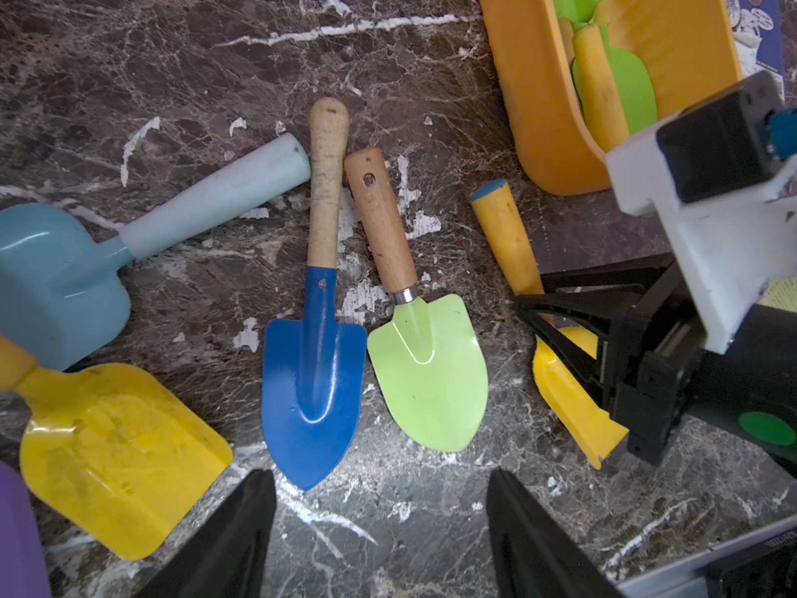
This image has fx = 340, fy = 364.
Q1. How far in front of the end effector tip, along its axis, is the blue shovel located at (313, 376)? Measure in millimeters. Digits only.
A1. 98

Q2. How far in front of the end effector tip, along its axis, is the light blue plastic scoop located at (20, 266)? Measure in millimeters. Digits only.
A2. 89

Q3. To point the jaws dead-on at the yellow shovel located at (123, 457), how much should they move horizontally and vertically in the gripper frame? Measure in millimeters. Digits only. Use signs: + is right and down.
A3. [-135, 62]

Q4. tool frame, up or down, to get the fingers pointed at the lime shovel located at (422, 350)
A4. down

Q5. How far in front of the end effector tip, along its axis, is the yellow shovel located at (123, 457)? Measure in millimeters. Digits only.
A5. 59

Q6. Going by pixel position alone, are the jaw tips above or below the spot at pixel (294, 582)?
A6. above

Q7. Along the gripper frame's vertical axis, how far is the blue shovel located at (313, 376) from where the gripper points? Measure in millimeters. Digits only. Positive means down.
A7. 43

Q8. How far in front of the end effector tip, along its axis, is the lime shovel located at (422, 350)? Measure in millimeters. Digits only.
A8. 123

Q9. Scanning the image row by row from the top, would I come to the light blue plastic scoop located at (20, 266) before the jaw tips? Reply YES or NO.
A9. YES

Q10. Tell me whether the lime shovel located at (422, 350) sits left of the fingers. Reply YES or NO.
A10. NO

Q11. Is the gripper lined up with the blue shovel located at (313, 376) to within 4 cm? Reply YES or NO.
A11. NO

